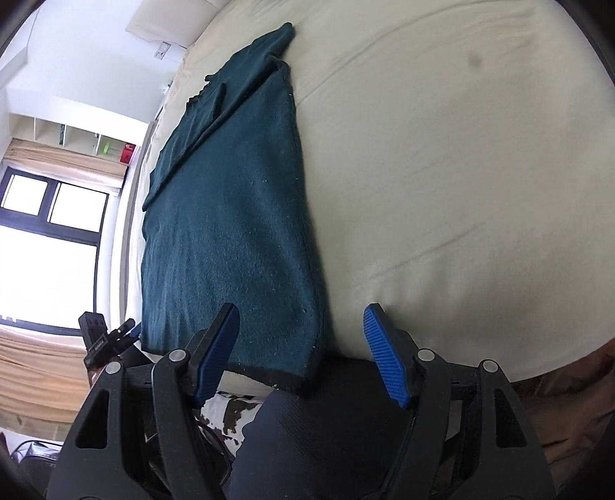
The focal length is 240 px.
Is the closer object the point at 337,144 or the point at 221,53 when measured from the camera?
the point at 337,144

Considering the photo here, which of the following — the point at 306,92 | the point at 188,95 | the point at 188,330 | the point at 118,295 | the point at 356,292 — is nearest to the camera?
the point at 356,292

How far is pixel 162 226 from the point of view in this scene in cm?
41.6

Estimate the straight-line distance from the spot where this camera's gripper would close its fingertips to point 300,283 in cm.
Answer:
4.5

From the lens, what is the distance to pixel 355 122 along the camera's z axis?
0.544 feet

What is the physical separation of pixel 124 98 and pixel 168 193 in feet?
6.617

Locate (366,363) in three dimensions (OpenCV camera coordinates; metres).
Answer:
(0.043, 0.073, 0.132)

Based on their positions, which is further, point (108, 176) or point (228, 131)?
point (108, 176)

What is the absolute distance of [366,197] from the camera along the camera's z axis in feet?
0.498

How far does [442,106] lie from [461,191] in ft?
0.213

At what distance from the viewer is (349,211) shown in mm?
159

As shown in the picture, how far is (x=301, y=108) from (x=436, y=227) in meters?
0.175

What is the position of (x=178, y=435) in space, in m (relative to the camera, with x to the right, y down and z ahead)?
(-0.030, 0.046, 0.039)

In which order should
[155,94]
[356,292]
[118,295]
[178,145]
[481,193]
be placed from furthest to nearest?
1. [155,94]
2. [118,295]
3. [178,145]
4. [356,292]
5. [481,193]

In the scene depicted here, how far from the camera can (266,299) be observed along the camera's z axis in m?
0.192

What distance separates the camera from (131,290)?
1.971 ft

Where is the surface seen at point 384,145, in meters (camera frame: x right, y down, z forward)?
(0.060, -0.071, 0.147)

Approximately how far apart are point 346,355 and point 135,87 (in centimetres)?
250.3

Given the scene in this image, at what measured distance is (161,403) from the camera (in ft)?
0.160

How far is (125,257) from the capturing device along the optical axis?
1.218 m

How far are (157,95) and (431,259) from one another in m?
2.520

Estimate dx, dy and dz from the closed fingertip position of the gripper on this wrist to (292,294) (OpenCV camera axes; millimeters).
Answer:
(-5, -2, 47)

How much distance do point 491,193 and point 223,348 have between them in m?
0.157

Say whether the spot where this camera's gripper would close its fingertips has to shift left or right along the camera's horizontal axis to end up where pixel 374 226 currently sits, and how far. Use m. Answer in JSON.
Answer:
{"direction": "right", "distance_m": 0.047}

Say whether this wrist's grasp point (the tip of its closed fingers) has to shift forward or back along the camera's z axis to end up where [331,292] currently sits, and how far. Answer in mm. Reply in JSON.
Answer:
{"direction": "forward", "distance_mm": 29}

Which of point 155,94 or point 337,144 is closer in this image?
point 337,144

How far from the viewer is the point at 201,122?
375 mm
